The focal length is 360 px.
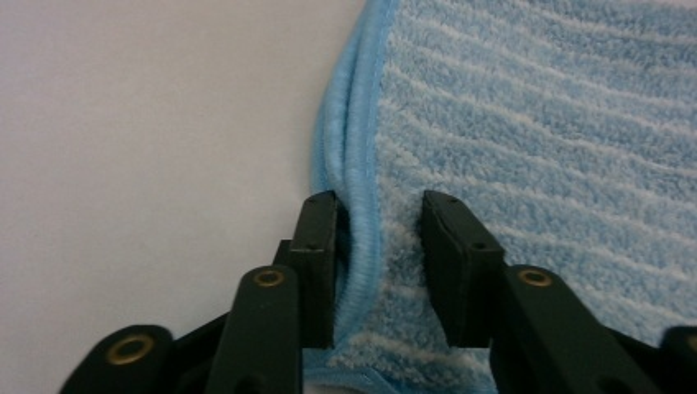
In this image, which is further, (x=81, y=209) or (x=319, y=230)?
(x=81, y=209)

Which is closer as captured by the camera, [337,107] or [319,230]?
[319,230]

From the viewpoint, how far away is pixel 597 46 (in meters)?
0.119

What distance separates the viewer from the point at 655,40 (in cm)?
11.4

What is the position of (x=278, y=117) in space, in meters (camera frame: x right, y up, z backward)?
(-0.025, 0.029, -0.130)

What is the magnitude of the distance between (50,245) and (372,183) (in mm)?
94

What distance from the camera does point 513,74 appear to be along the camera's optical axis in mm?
112

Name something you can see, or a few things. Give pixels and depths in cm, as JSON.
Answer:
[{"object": "blue cloth", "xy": [526, 148], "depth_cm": 10.1}]

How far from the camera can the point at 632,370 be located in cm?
4.6

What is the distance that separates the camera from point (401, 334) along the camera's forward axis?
0.084 meters

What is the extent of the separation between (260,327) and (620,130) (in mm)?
113

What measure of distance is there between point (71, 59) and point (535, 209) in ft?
0.535

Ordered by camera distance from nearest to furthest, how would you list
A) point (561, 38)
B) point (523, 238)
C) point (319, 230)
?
point (319, 230), point (523, 238), point (561, 38)

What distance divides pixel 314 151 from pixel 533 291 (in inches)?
3.26

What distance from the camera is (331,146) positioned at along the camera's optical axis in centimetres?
9.3

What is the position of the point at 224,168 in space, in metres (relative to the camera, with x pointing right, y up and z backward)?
(-0.041, 0.009, -0.118)

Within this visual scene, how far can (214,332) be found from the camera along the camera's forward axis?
0.208 ft

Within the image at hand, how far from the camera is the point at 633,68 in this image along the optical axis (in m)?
0.116
